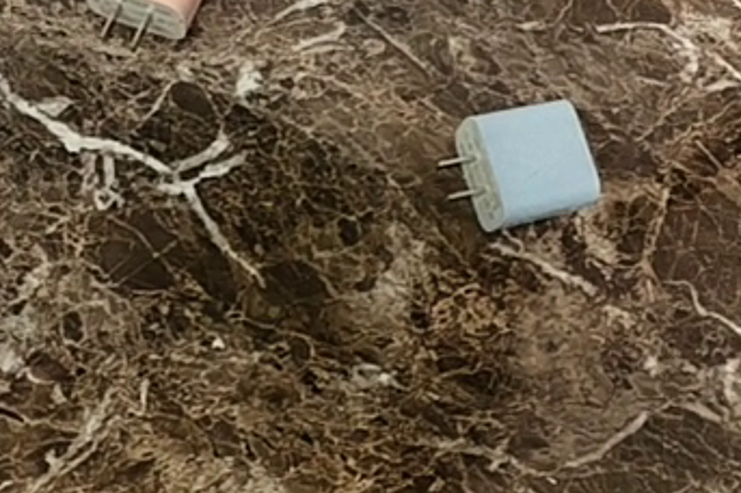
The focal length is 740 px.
(1) Looking at this photo's reflection in a mirror, which side of the picture is the plug located at (528, 163) on, left or right?
(A) left
(B) right
Solution: (A)
(2) Which way should the plug located at (528, 163) slide to reach the farther side edge of the photo, right or left?
(A) left
(B) right
Solution: (A)
